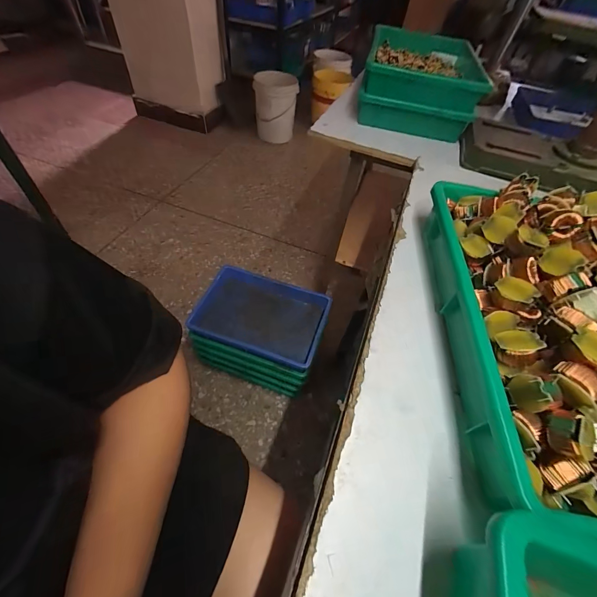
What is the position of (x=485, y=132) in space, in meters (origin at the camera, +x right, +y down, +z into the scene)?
(0.388, -0.345, 0.601)

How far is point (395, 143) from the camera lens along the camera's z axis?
2.184 feet

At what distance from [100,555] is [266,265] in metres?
1.20

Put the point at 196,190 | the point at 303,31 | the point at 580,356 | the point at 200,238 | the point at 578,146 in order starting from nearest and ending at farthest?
the point at 580,356 < the point at 578,146 < the point at 200,238 < the point at 196,190 < the point at 303,31

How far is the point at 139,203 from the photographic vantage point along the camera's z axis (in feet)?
5.32

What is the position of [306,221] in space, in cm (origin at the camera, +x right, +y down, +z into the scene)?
(4.4, -40.8, 153.7)

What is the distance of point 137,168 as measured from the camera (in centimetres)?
176.5

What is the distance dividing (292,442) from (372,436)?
749mm

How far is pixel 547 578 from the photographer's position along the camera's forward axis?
0.20 m

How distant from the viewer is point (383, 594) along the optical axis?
0.18 meters

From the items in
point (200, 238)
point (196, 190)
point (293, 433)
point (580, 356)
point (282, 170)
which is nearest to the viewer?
point (580, 356)

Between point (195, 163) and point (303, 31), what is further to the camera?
point (303, 31)

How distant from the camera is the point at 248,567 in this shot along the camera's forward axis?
281 mm

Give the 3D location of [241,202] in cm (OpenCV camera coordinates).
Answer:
(-31.9, -53.9, 162.4)

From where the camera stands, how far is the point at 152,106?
79.68 inches

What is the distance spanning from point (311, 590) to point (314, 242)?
4.351 ft

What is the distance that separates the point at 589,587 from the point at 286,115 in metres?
2.20

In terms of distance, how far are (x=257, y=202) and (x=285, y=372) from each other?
3.609 feet

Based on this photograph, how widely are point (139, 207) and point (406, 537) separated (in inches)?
66.45

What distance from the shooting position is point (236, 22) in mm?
1893

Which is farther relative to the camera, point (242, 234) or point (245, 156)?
point (245, 156)

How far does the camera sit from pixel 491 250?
11.55 inches

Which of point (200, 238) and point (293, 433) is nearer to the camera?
point (293, 433)
